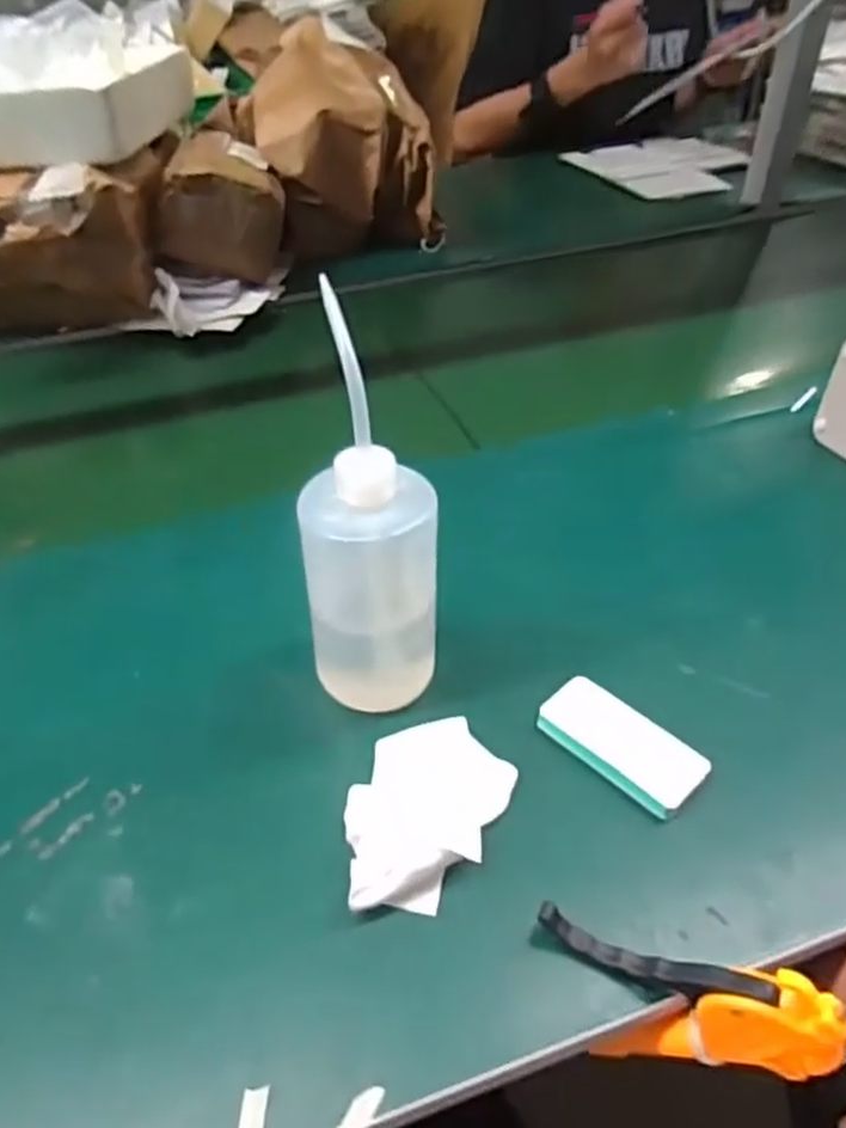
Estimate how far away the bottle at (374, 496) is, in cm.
47.0
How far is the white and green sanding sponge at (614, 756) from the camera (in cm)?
48.4
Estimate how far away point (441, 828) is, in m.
0.43
